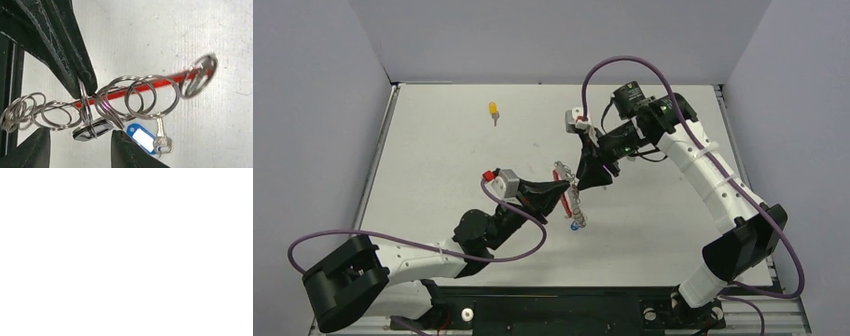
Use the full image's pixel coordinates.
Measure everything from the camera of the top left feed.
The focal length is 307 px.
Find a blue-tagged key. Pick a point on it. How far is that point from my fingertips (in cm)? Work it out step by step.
Where the fingertips would meet: at (79, 137), depth ≈ 14.9 cm
Blue-tagged key: at (142, 137), depth ≈ 39.0 cm
Ahead = object depth − fingertip depth = 39.0 − 14.9 = 24.1 cm
Right of the fingertips ≈ 7.5 cm
Down from the fingertips ≈ 3.1 cm
Distance = √(ahead² + right² + down²) = √(24.1² + 7.5² + 3.1²) = 25.4 cm
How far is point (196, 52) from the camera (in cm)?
38.5
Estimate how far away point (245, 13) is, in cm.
37.5
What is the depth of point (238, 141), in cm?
36.6
